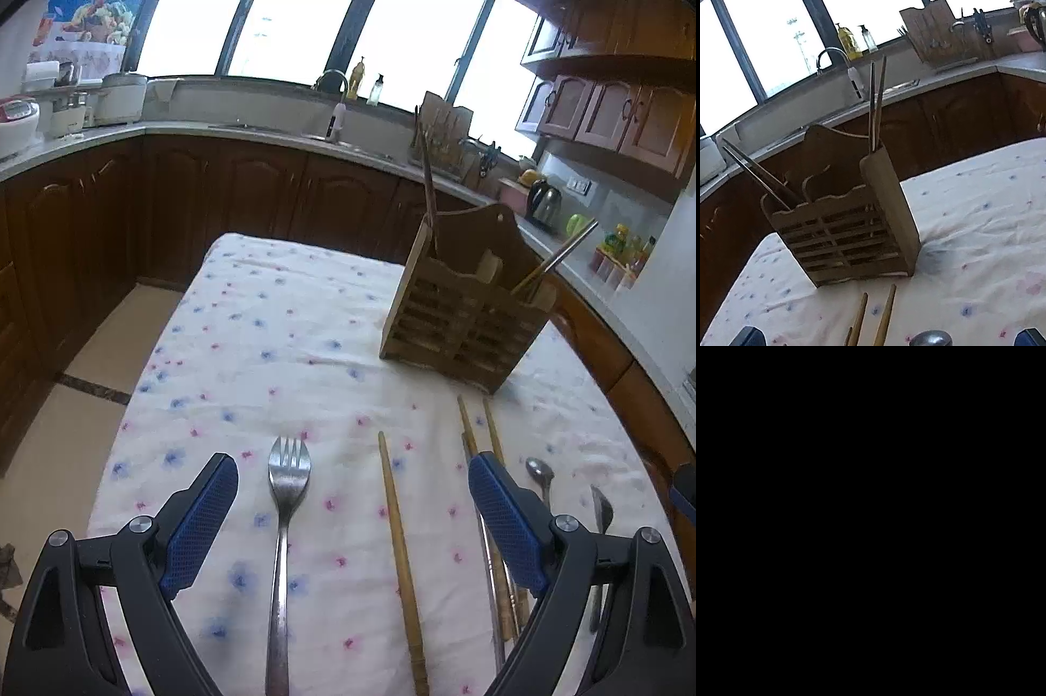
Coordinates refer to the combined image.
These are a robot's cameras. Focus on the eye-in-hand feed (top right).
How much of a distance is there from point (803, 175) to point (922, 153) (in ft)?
3.322

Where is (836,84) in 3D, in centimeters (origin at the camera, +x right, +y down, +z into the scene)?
(-22.8, -56.0, 184.1)

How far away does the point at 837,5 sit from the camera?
1.825m

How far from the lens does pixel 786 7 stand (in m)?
1.868

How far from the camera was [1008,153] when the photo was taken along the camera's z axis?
510 mm

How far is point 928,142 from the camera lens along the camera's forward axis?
1320mm

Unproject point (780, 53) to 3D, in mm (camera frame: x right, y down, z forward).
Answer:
(-651, -887, 1996)

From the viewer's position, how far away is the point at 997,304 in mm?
230

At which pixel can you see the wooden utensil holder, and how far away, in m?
(844, 227), 0.321 m

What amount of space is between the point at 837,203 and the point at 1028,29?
132.5cm

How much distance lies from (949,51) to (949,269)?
1464 millimetres

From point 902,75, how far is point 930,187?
138.3cm

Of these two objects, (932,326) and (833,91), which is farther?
(833,91)

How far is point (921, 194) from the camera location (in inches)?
19.58

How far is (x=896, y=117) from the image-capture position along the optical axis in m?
1.302

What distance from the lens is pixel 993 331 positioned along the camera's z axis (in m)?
0.206

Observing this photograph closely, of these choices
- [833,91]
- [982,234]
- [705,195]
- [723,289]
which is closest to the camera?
[982,234]

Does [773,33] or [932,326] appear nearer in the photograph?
[932,326]
